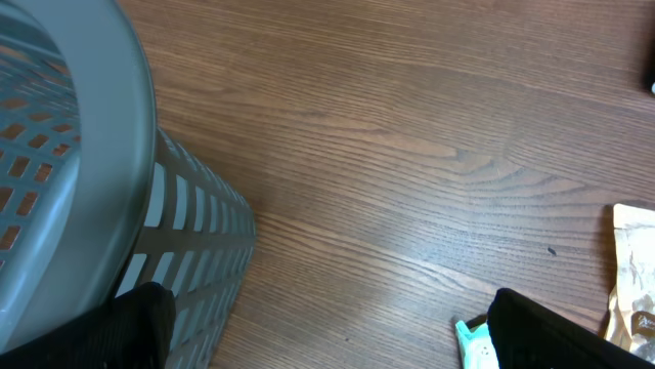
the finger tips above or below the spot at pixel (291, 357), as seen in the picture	above
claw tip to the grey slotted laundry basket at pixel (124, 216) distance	2.3 inches
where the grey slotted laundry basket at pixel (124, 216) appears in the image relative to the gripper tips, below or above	above
